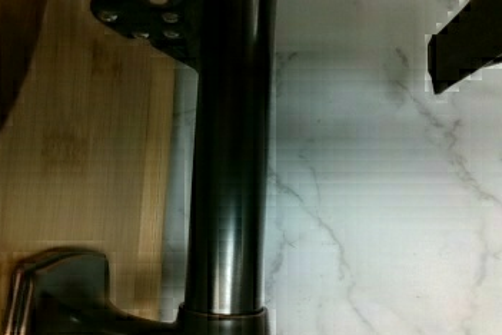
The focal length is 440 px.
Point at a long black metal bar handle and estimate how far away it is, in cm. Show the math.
Location: (223, 291)
Endpoints: (195, 155), (266, 158)
Span in pixels = sqrt((266 - 195)^2 + (158 - 155)^2) = 71 px
Actual span ≈ 2.0 cm
Depth = focal length * actual span / span in pixels = 440 * 2.0 / 71 = 12.4 cm
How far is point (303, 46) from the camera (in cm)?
21.3
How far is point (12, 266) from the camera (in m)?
0.109
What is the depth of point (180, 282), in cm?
21.0
